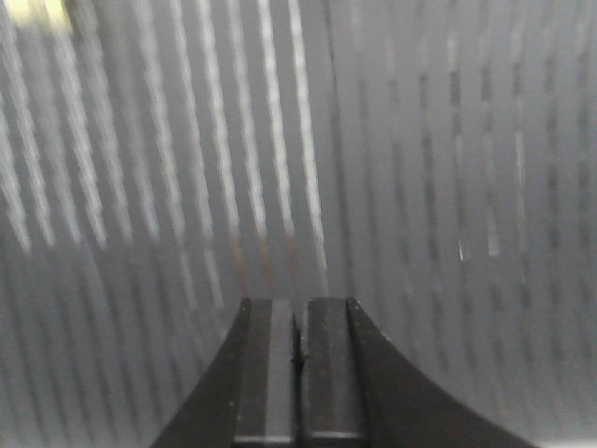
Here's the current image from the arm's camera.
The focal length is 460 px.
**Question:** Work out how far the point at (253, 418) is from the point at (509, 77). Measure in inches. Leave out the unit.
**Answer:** 9.1

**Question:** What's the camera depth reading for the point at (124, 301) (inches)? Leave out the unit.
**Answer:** 11.1

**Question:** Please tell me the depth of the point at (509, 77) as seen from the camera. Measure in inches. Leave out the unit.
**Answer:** 9.6

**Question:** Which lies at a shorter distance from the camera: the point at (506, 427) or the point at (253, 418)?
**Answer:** point at (253, 418)

